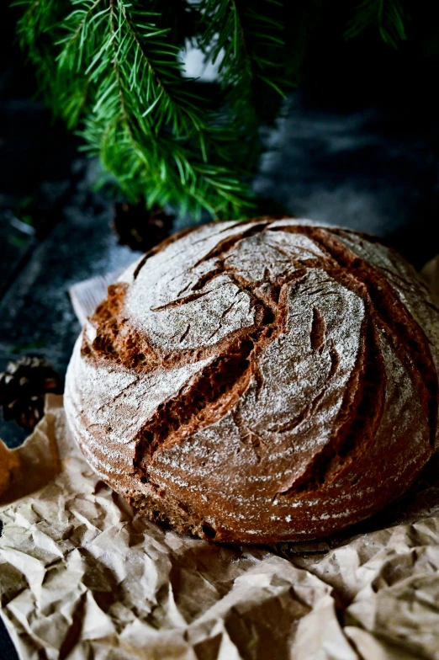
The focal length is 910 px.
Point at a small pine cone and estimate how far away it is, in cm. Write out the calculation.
Location: (140, 226)
Endpoints: (113, 220), (171, 231)
Apparent size = √((171 - 113)² + (231 - 220)²) = 59 px
Actual size ≈ 4.3 cm
Distance from the camera = focal length · actual size / apparent size = 910 · 4.3 / 59 = 66.3 cm
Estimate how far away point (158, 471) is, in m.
0.491
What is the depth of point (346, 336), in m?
0.498
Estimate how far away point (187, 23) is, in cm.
55.5
